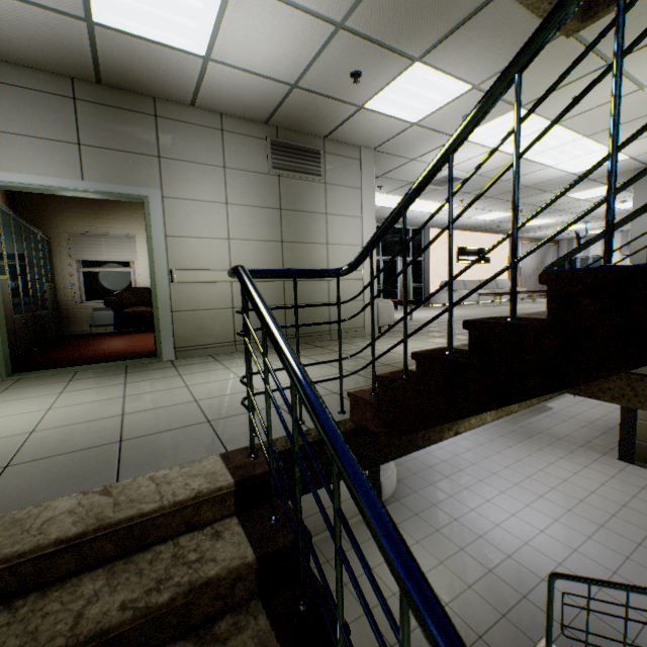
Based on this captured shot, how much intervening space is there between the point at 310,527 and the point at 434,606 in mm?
5819

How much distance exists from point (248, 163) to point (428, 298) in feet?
13.4

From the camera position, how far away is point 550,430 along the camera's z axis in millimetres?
9586

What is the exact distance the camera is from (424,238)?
13.5 m

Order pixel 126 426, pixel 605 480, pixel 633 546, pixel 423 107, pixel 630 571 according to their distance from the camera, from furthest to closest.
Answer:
pixel 605 480
pixel 633 546
pixel 630 571
pixel 423 107
pixel 126 426

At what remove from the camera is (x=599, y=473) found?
7.34 m

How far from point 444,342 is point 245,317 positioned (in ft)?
13.2

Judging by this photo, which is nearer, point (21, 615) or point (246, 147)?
point (21, 615)

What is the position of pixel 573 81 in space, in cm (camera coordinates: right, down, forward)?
(309, -299, 399)

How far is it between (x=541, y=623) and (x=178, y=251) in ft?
22.1

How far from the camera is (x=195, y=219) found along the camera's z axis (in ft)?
14.3

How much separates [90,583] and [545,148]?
26.2 ft

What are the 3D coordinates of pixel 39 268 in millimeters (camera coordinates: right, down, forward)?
(-5431, -1055, 6195)

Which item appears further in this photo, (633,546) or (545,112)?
(633,546)

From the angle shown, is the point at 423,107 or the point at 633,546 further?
the point at 633,546

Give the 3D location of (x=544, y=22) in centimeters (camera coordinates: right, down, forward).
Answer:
(73, -99, 107)

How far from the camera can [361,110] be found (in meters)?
4.46

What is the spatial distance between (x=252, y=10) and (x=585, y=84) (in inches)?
161

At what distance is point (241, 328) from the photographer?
15.6 ft

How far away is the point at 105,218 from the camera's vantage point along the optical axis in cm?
794

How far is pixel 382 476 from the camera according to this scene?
21.2 ft

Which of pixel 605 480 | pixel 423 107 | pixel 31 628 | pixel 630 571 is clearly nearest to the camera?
pixel 31 628

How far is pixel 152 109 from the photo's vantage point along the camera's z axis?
4.02 meters
